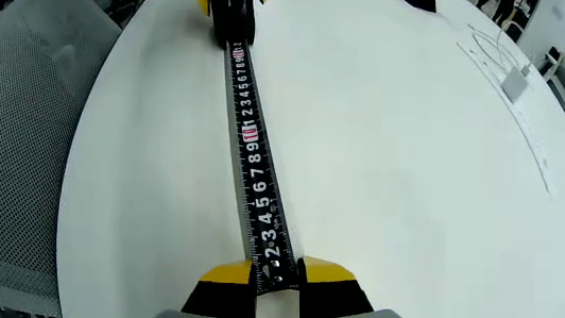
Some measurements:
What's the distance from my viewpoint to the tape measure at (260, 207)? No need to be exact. 13 centimetres.
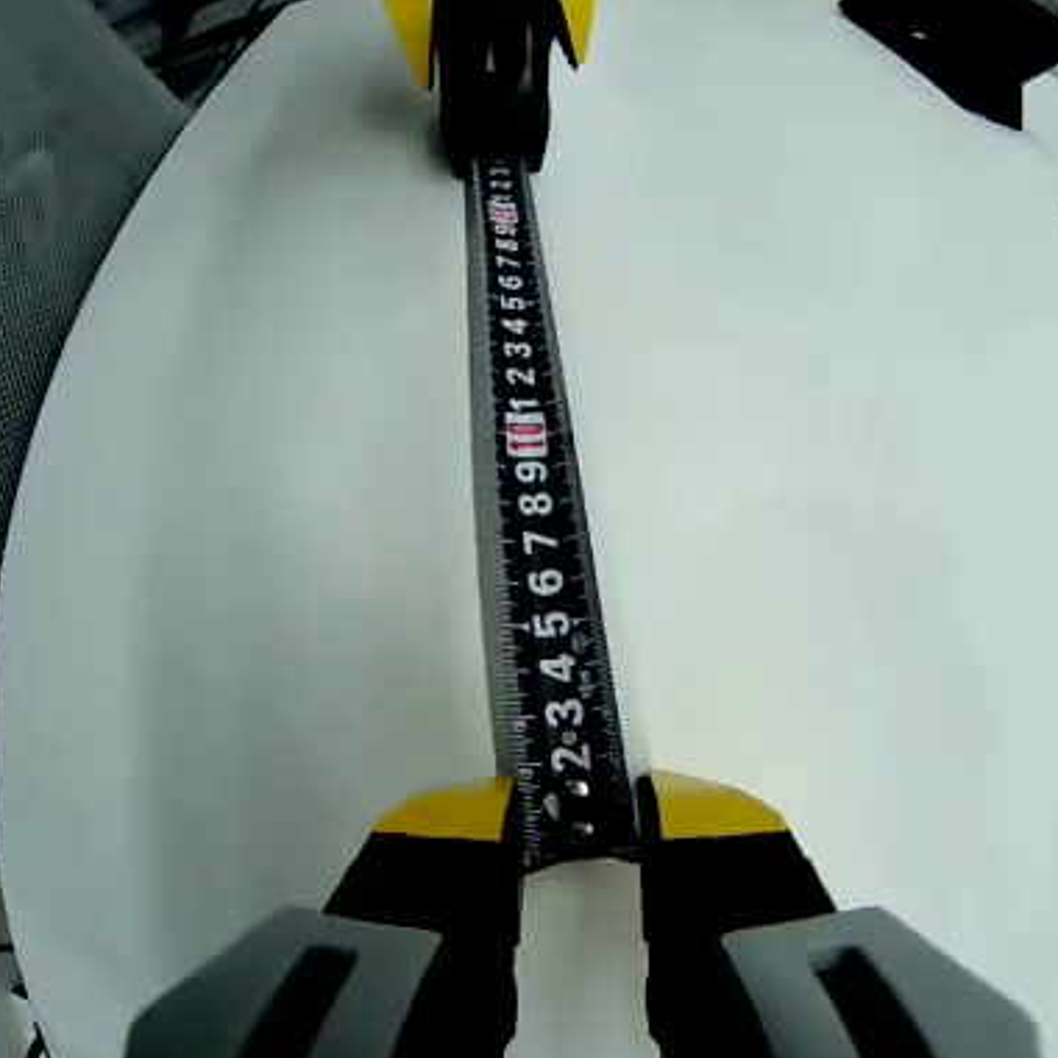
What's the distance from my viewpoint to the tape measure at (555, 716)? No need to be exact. 12 centimetres.
